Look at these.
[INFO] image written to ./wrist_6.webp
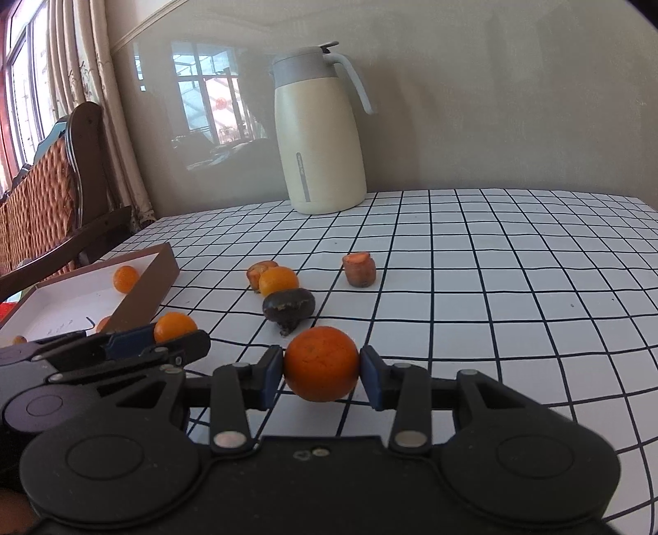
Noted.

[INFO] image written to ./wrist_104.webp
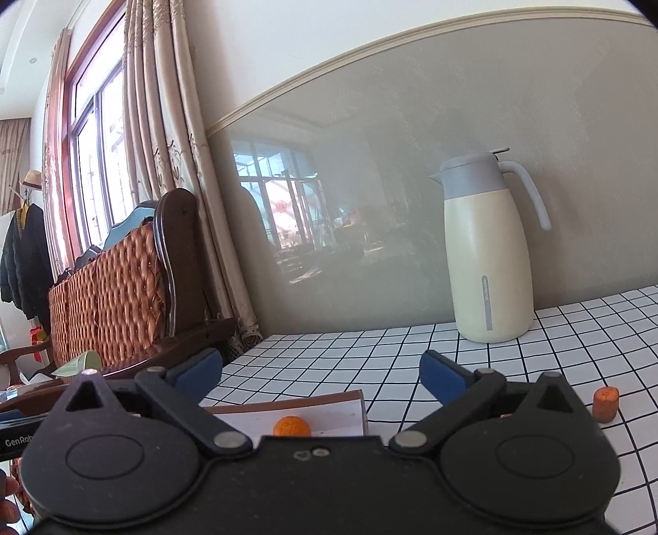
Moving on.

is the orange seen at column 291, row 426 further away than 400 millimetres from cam No
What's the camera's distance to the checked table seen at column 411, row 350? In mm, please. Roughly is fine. 458
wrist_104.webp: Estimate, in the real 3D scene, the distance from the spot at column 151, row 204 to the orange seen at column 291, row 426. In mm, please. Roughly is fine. 714
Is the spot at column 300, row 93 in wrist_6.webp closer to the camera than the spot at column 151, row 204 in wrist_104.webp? Yes
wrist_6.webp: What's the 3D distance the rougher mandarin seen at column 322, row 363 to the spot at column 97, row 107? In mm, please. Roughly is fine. 910
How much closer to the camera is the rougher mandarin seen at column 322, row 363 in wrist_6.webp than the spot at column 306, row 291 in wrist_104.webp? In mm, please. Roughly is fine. 564
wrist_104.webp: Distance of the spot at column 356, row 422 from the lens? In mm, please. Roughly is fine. 300
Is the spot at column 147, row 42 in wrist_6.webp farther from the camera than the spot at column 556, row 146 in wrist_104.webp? Yes
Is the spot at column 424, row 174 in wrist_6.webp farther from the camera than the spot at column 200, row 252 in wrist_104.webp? No
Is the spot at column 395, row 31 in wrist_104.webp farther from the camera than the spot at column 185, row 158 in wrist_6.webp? No
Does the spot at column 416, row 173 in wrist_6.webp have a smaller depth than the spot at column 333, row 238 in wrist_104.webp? Yes
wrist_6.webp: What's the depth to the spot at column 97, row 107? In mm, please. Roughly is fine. 567
